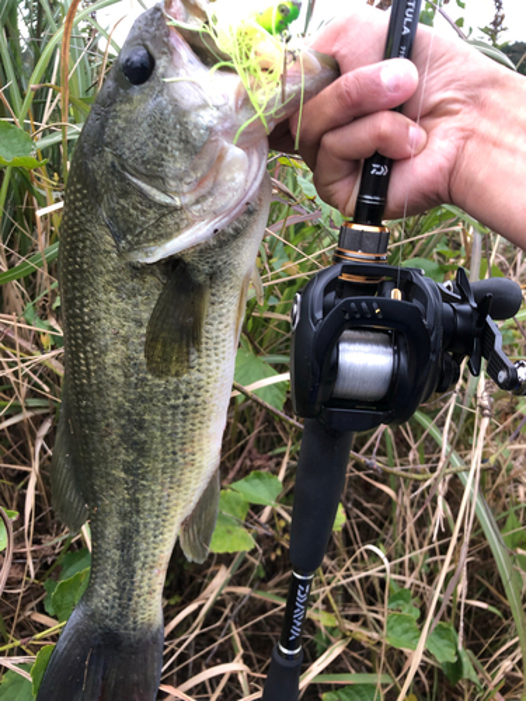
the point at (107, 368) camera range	0.278 m
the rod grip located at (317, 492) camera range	0.289 m
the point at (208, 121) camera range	0.244 m
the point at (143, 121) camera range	0.250 m
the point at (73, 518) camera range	0.305 m
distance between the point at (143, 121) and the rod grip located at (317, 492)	0.166 m
